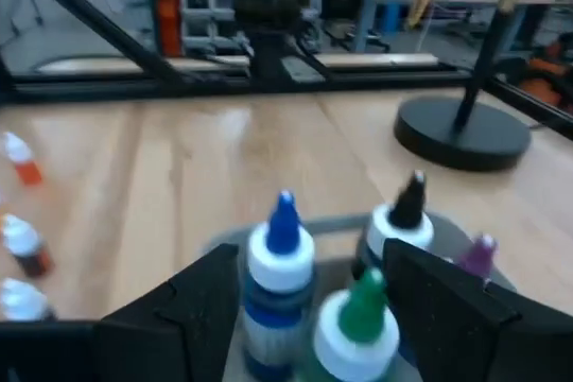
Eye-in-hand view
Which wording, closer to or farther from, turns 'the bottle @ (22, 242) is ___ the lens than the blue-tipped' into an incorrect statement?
closer to
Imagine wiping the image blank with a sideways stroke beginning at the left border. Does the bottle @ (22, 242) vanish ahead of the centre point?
yes
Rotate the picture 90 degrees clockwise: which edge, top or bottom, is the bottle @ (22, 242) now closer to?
top
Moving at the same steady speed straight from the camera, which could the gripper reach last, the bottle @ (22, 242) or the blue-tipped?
the bottle
